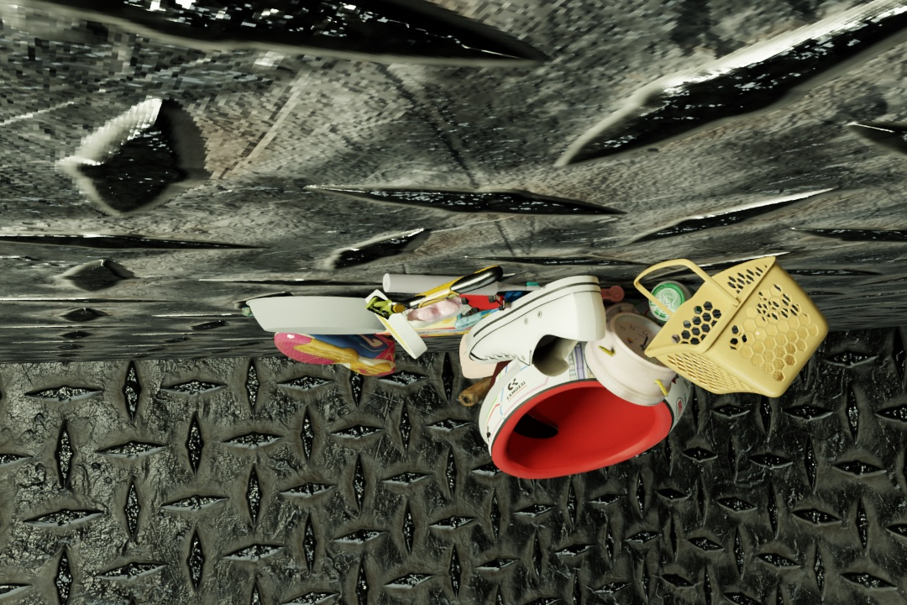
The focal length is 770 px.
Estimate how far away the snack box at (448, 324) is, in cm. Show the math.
Opposite edges: (418, 334), (495, 310)
Physical size across the view ≈ 12.4 cm
Size in the image = √((495 - 418)² + (334 - 310)²) = 81 px
Distance = focal length · physical size / size in the image = 770 · 12.4 / 81 = 117.9 cm
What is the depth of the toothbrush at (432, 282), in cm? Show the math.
Opposite edges: (381, 283), (535, 290)
Physical size across the view ≈ 16.7 cm
Size in the image = √((535 - 381)² + (290 - 283)²) = 154 px
Distance = focal length · physical size / size in the image = 770 · 16.7 / 154 = 83.5 cm
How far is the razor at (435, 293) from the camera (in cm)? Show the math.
Opposite edges: (366, 308), (502, 278)
Physical size across the view ≈ 14.0 cm
Size in the image = √((502 - 366)² + (308 - 278)²) = 139 px
Distance = focal length · physical size / size in the image = 770 · 14.0 / 139 = 77.6 cm
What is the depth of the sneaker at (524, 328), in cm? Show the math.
Opposite edges: (460, 355), (602, 300)
Physical size across the view ≈ 19.0 cm
Size in the image = √((602 - 460)² + (355 - 300)²) = 152 px
Distance = focal length · physical size / size in the image = 770 · 19.0 / 152 = 96.2 cm
